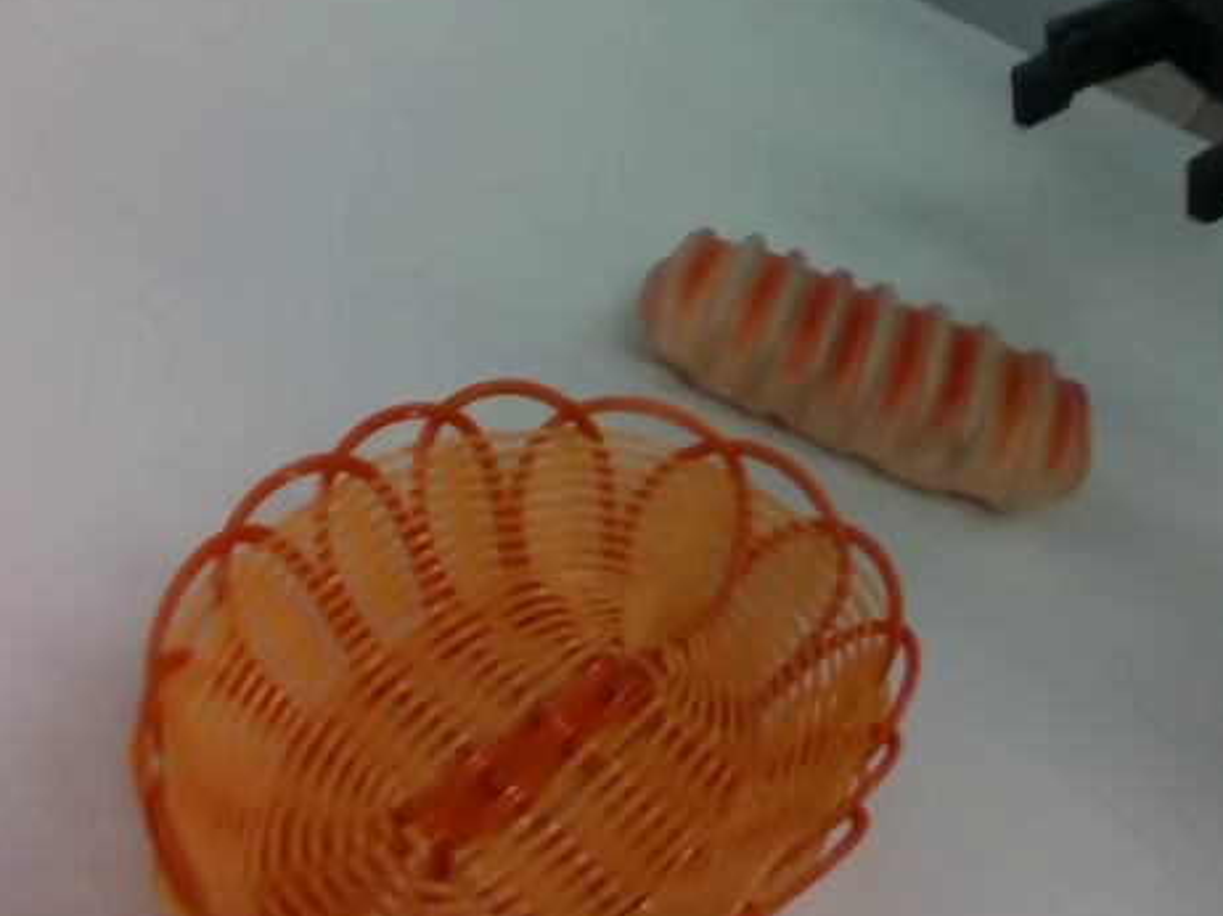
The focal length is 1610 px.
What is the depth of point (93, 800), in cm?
30.3
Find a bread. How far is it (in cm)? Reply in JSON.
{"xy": [864, 366], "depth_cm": 46.0}
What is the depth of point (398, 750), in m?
0.322
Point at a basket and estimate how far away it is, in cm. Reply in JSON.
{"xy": [525, 724], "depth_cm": 33.6}
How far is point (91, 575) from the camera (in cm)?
34.6
